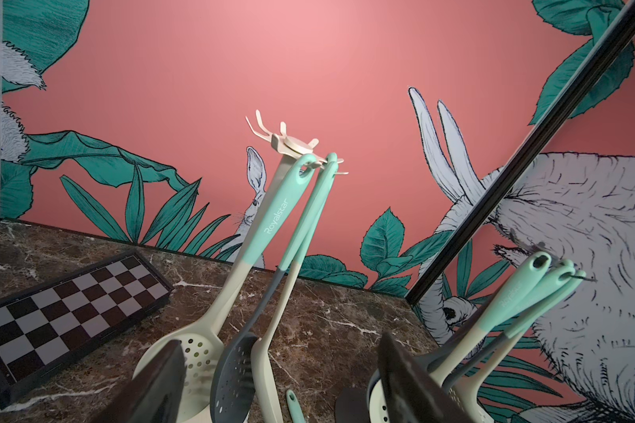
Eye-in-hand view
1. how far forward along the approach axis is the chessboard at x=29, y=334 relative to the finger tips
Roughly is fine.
18 centimetres.
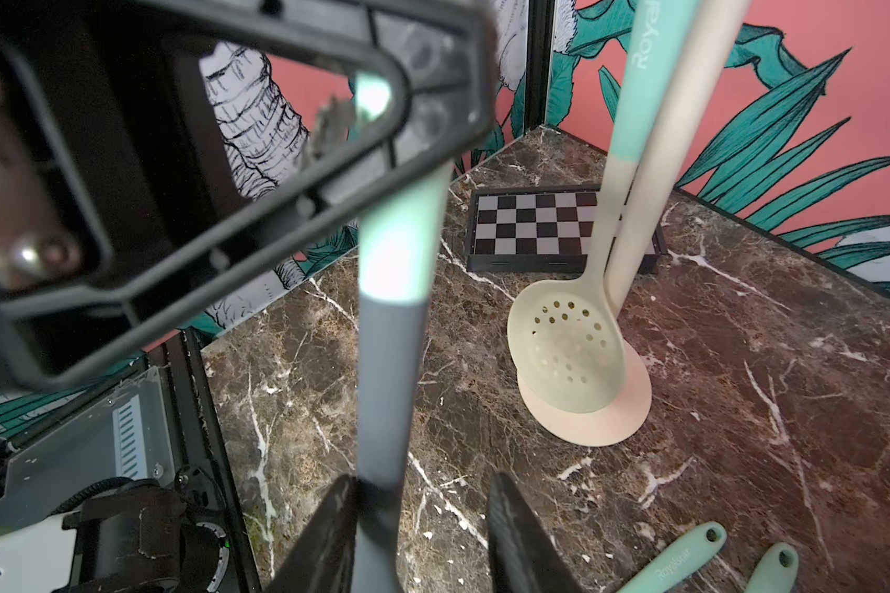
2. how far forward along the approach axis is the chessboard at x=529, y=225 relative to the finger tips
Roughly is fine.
41 centimetres.
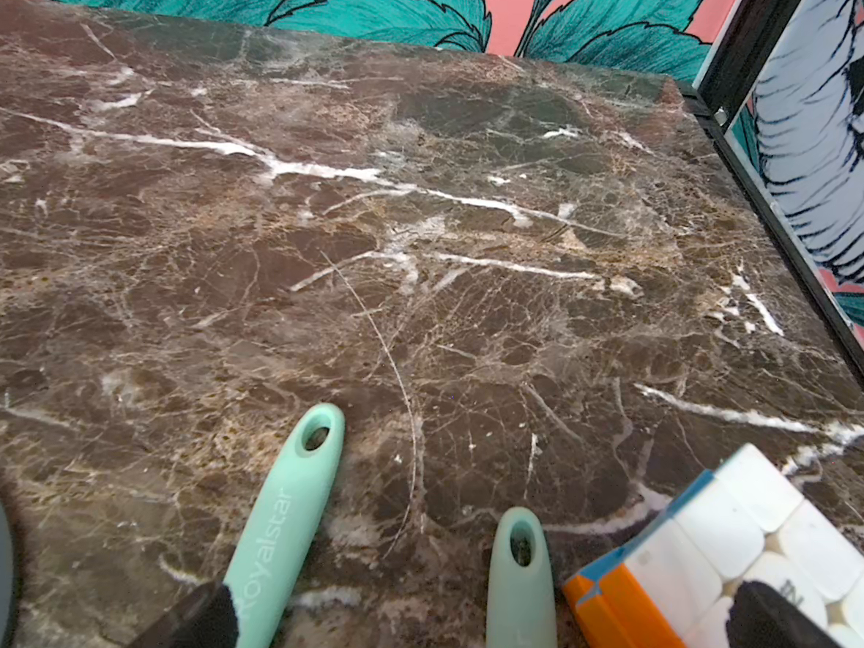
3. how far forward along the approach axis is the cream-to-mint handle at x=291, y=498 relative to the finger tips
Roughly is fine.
5 centimetres.
